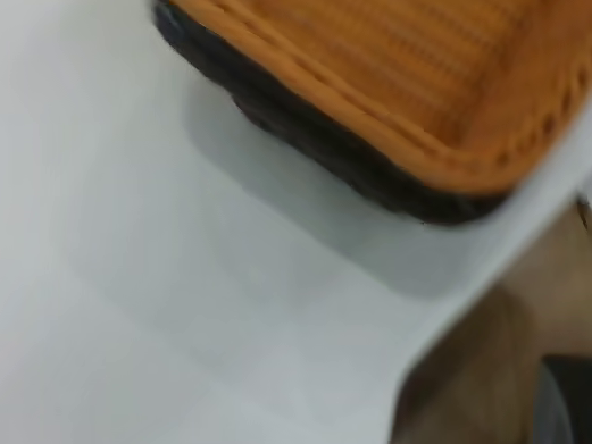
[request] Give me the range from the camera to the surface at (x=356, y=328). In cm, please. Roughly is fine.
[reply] 39cm
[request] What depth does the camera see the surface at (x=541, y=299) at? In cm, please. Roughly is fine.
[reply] 137cm
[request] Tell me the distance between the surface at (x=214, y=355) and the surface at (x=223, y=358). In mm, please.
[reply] 5mm
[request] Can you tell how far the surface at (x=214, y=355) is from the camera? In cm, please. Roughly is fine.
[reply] 39cm
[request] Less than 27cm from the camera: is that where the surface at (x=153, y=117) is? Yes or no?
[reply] no
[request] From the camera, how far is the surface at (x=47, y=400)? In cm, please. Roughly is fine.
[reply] 38cm
